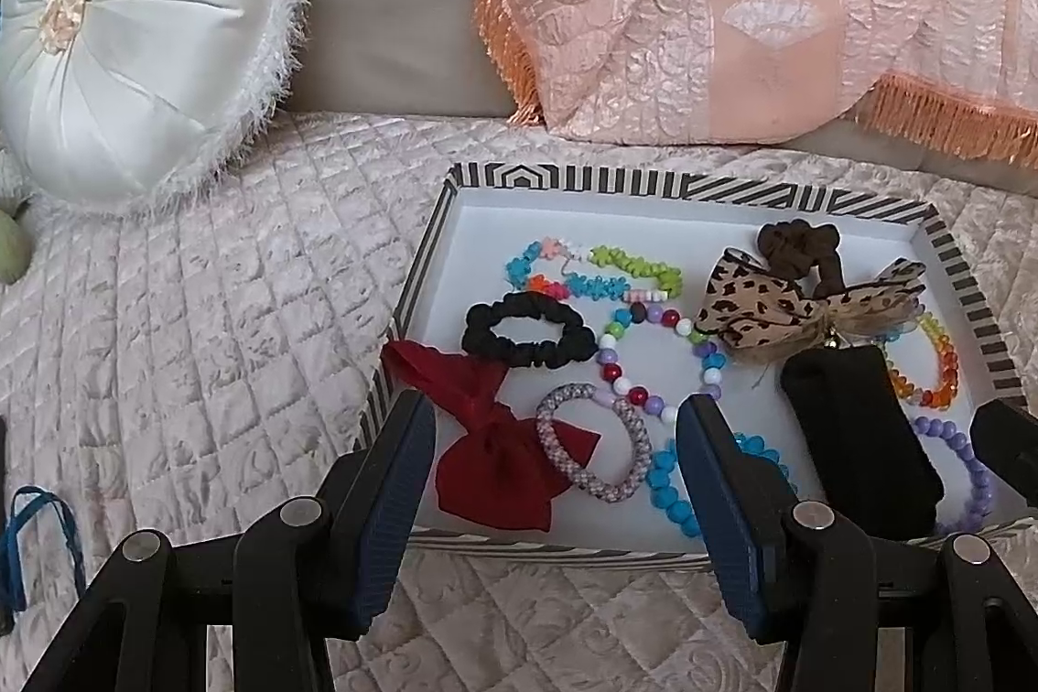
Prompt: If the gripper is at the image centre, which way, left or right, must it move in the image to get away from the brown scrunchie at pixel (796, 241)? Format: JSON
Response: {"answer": "left"}

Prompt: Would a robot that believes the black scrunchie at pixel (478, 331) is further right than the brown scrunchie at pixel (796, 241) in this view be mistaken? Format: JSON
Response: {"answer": "yes"}

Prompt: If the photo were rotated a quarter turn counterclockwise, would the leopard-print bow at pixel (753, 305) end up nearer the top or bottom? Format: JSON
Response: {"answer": "top"}

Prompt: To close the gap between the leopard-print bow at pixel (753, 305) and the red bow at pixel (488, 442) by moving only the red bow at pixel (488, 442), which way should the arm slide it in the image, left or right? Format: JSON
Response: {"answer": "right"}

